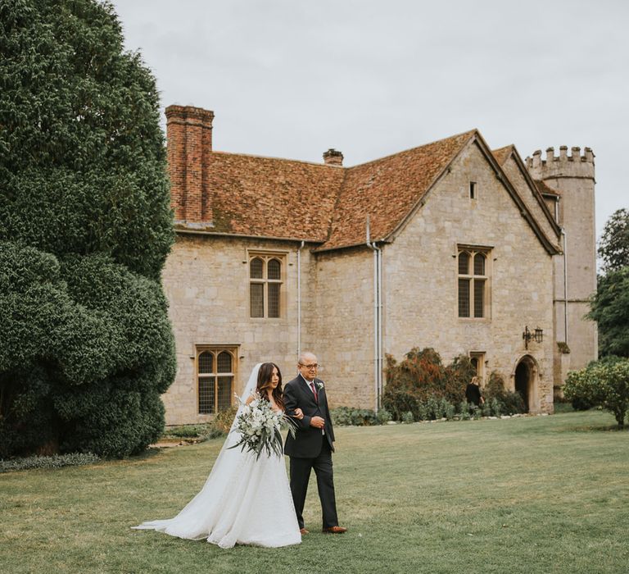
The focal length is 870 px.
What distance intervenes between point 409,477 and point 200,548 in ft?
16.5

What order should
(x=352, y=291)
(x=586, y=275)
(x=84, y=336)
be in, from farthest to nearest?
(x=586, y=275)
(x=352, y=291)
(x=84, y=336)

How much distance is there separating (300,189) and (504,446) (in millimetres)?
13506

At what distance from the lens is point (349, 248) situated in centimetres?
2505

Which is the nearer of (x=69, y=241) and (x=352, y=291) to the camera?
(x=69, y=241)

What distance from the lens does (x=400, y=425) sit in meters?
22.0

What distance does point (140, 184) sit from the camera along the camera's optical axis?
15.9 metres

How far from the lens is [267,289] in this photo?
83.8 feet

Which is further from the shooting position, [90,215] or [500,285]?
[500,285]

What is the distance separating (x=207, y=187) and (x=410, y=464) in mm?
12736

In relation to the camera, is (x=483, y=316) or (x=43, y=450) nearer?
(x=43, y=450)

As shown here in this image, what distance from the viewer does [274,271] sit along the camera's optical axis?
2583 cm

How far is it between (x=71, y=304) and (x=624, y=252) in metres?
46.3

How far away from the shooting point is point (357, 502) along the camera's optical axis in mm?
10602

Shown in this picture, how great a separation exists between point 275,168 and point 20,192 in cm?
1385

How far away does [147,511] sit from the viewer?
10.2 meters

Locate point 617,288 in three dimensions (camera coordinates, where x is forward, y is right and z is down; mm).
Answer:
(30766, 10782, 44)

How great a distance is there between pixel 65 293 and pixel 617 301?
21757 mm

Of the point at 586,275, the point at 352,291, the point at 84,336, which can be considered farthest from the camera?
the point at 586,275

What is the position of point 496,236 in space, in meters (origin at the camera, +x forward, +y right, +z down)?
(26.84, 5.65, -1.56)

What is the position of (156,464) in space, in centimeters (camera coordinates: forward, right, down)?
(1481, -270, 303)

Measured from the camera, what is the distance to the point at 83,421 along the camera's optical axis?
15391mm

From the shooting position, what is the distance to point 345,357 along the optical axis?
25125 mm
